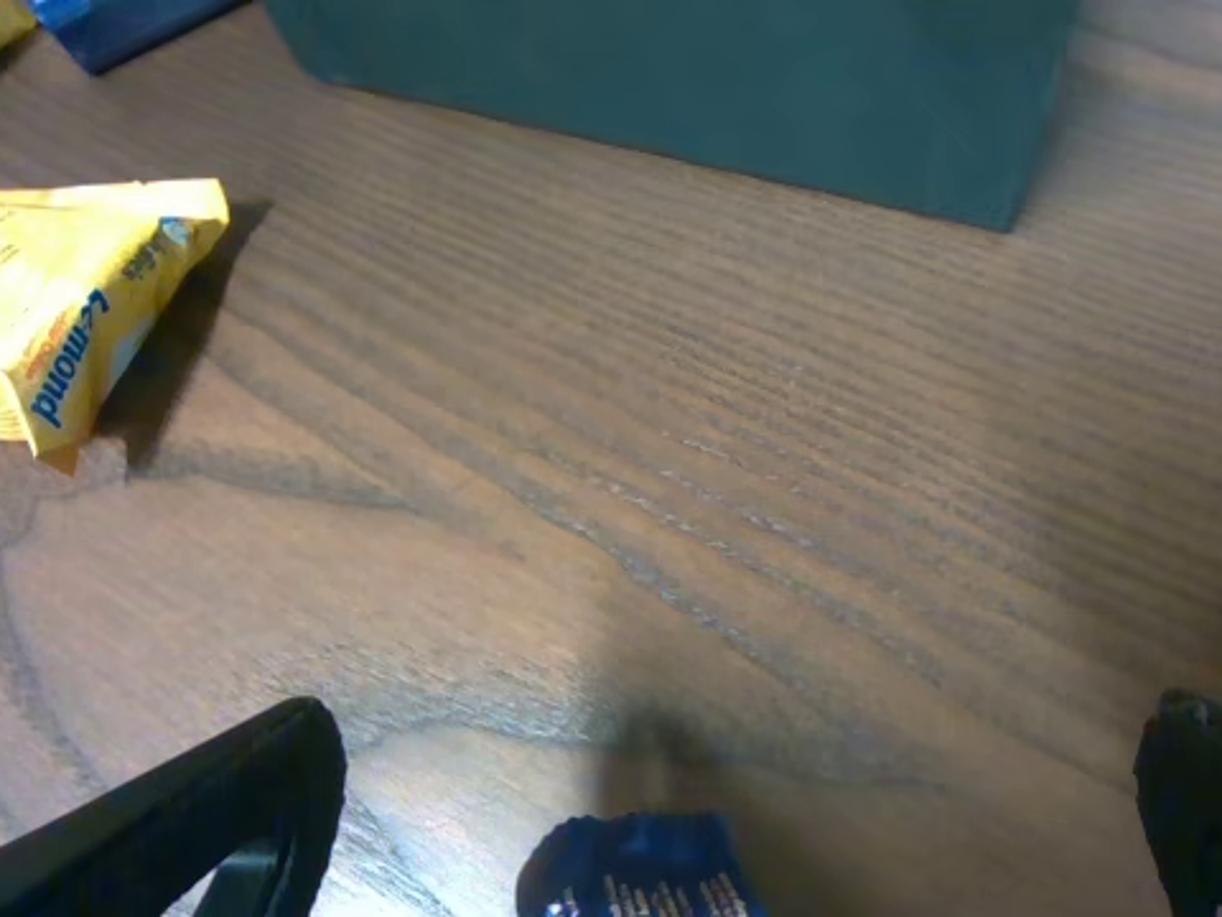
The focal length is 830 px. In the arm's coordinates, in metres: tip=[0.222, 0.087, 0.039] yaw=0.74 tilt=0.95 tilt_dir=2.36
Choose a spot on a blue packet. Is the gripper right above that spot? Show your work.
Blue packet: at (640, 874)
Going straight down, the gripper lands at: (753, 811)
Gap right in the picture ~ -0.015 m
Gap up in the picture ~ -0.011 m
Picture right, in the arm's axes = (cos(yaw), sin(yaw)) = (cos(0.74), sin(0.74)) = (0.738, 0.674)
Picture up, in the arm's axes = (-sin(yaw), cos(yaw)) = (-0.674, 0.738)
Move = gap right * picture right + gap up * picture up = -0.015 * (0.738, 0.674) + (-0.011) * (-0.674, 0.738) = (-0.004, -0.018) m
New position = tip + move = (0.222, 0.087) + (-0.004, -0.018) = (0.218, 0.069) m
Distance to move = sqrt((-0.004)**2 + (-0.018)**2) = 0.018 m
Lined up (within 0.02 m)? 0.018 < 0.02, so yes
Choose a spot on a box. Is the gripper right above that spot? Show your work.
Box: at (688, 92)
Going straight down, the gripper lands at: (753, 811)
Gap right in the picture ~ -0.012 m
Gap up in the picture ~ 0.145 m
Picture right, in the arm's axes = (cos(yaw), sin(yaw)) = (cos(0.74), sin(0.74)) = (0.738, 0.674)
Picture up, in the arm's axes = (-sin(yaw), cos(yaw)) = (-0.674, 0.738)
Move = gap right * picture right + gap up * picture up = -0.012 * (0.738, 0.674) + 0.145 * (-0.674, 0.738) = (-0.107, 0.099) m
New position = tip + move = (0.222, 0.087) + (-0.107, 0.099) = (0.115, 0.186) m
Distance to move = sqrt((-0.107)**2 + 0.099**2) = 0.146 m
Lined up (within 0.02 m)? 0.146 >= 0.02, so no
